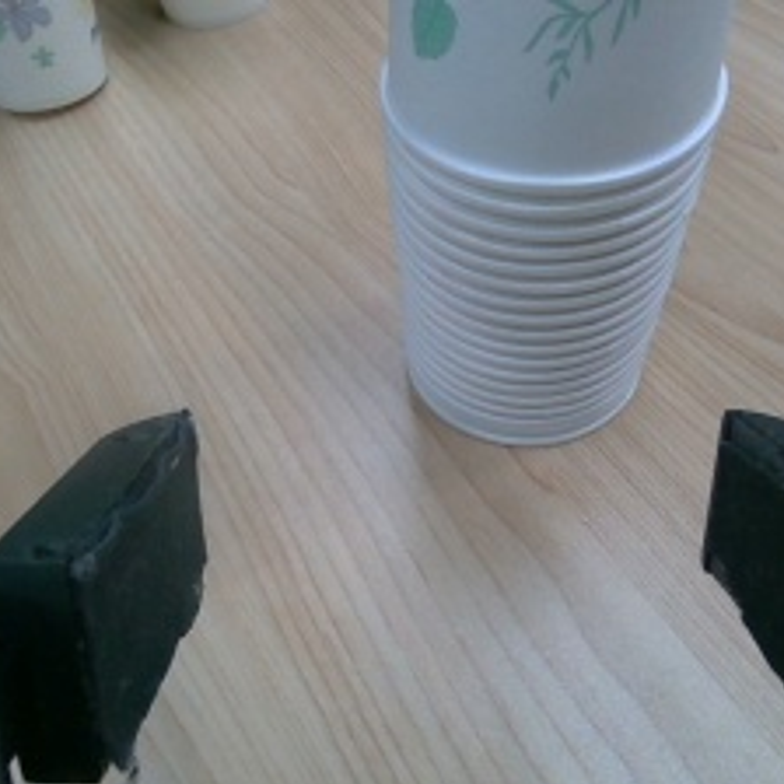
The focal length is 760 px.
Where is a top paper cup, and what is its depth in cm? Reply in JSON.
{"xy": [551, 89], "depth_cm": 13.0}
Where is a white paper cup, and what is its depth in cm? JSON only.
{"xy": [26, 40], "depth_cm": 30.5}
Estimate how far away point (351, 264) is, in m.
0.267
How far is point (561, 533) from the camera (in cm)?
20.5
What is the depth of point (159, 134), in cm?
31.7
